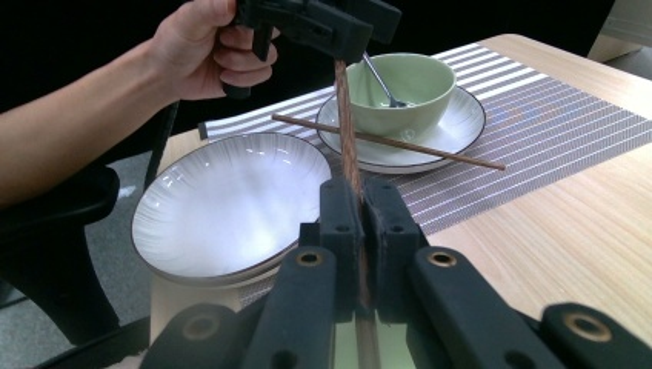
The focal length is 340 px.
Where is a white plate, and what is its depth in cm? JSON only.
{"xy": [225, 206], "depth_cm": 32.7}
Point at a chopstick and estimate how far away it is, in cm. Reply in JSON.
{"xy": [288, 119], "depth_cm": 38.2}
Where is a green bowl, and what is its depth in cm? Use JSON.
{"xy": [417, 76], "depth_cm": 37.9}
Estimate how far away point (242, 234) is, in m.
0.300
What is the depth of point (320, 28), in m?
0.194
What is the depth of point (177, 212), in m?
0.316
